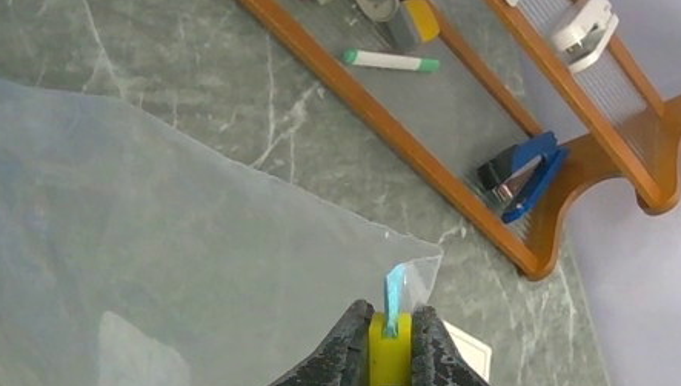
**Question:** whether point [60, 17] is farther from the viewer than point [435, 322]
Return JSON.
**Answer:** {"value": true}

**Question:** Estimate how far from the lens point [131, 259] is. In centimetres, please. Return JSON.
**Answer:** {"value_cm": 42.0}

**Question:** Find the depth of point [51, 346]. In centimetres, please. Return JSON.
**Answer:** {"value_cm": 37.5}

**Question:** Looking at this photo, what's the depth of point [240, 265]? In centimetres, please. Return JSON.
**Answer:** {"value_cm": 46.8}

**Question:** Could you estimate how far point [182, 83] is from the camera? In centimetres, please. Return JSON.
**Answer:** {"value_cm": 48.6}

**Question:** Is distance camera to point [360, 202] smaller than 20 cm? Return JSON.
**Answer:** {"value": false}

